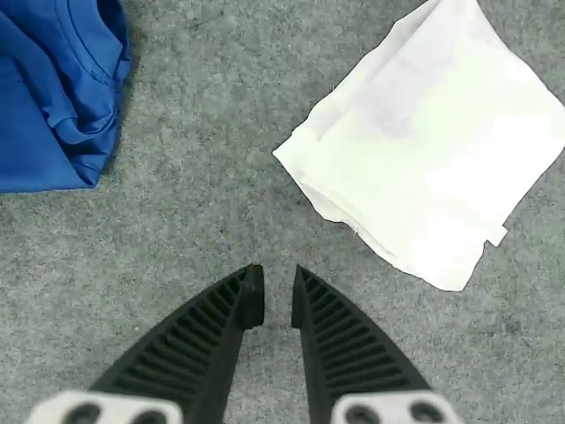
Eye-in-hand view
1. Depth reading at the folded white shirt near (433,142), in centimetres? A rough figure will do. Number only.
27
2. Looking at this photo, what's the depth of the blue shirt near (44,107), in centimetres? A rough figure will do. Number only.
23
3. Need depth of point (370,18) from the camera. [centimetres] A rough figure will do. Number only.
27
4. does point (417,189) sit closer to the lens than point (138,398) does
no
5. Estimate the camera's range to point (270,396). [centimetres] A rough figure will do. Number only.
29
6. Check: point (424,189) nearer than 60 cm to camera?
yes
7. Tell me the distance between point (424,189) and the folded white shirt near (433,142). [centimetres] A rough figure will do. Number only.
3
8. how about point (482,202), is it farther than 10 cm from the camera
yes
